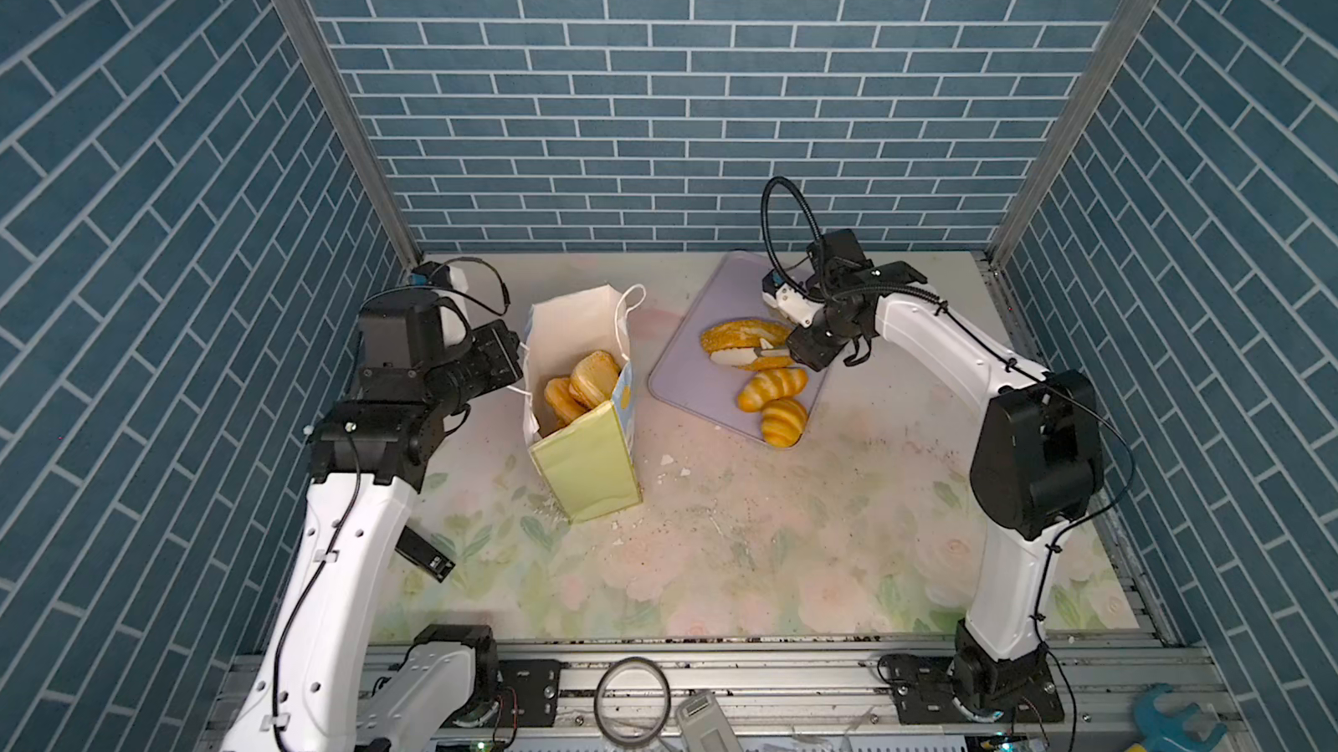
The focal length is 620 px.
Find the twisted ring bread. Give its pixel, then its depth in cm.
(561, 405), 83.4 cm
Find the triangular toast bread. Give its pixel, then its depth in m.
(592, 382), 0.823 m
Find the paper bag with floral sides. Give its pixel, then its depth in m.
(577, 362), 0.850 m
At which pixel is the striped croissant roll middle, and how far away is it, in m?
(760, 388), 1.003 m
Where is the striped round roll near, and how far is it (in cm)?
(783, 420), 95.1 cm
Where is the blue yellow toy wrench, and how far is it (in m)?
(1171, 733), 0.705 m
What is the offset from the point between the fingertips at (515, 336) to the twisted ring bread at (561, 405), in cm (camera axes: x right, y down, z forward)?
3.7, 9.7, 9.4
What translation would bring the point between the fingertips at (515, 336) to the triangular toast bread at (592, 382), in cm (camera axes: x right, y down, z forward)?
8.0, 6.5, 8.4
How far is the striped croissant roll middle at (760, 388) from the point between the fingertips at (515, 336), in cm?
43.0
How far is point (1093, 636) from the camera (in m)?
0.81
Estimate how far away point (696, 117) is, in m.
1.05
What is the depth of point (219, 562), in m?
0.75
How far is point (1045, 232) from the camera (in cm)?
113.5
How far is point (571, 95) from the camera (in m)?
1.02
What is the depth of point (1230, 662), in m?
0.74
